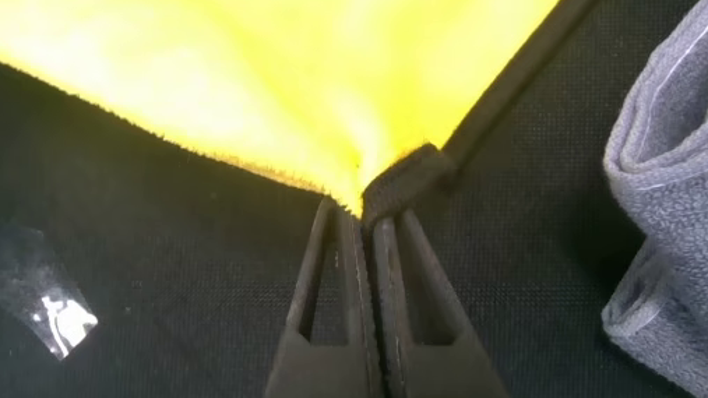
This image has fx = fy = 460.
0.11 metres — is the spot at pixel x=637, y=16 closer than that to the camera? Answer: No.
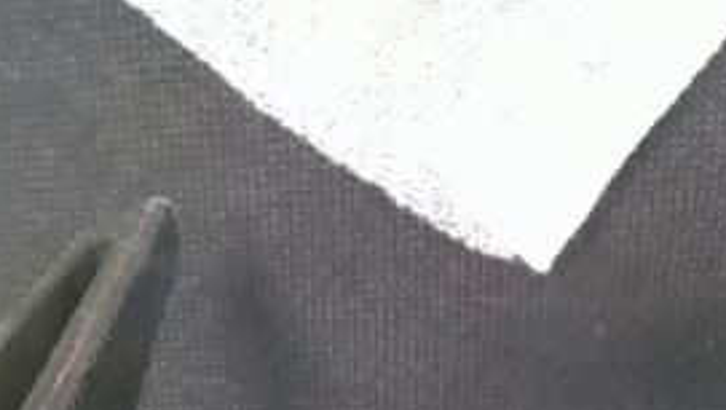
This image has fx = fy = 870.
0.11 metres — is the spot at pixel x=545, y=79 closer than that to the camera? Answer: No.
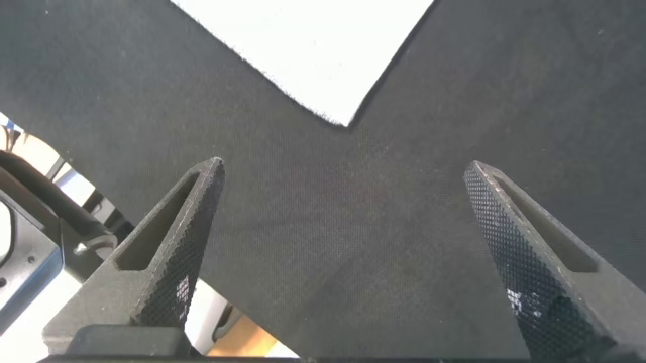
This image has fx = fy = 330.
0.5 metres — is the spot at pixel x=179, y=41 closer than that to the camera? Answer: Yes.
